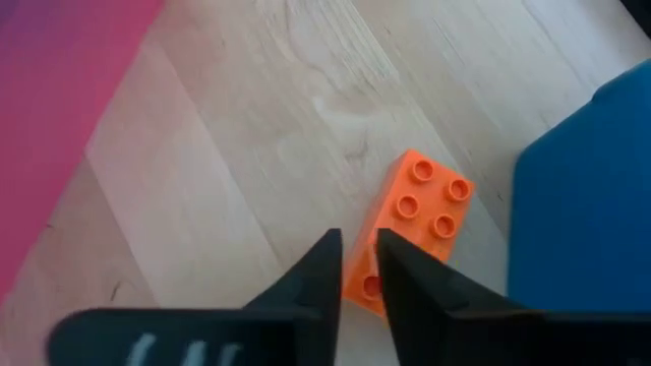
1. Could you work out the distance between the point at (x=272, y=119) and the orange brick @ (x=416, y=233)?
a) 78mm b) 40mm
a)
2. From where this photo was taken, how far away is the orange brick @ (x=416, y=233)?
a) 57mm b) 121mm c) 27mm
b)
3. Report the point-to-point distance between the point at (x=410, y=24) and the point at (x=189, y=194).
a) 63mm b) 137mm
b)
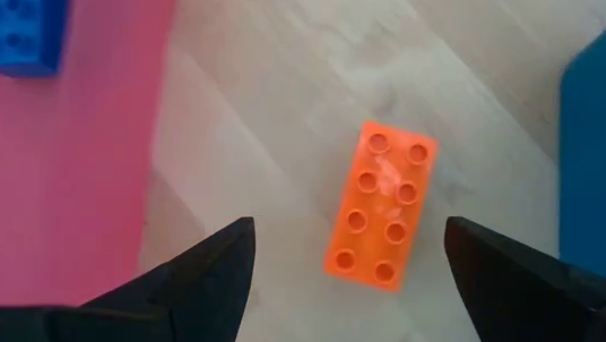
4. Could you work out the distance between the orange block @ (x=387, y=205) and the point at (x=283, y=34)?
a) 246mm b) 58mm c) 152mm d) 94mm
d)
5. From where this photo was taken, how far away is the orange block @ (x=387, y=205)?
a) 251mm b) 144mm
b)
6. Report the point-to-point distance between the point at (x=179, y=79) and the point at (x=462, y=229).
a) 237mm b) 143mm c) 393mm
b)
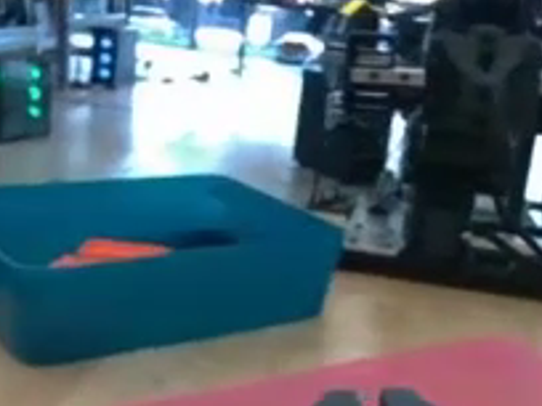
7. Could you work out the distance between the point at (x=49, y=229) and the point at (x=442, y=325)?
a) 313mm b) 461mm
a)
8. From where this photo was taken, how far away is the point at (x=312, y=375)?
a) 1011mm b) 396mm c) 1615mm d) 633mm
b)
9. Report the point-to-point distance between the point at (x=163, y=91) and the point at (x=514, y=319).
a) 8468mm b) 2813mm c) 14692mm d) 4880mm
d)
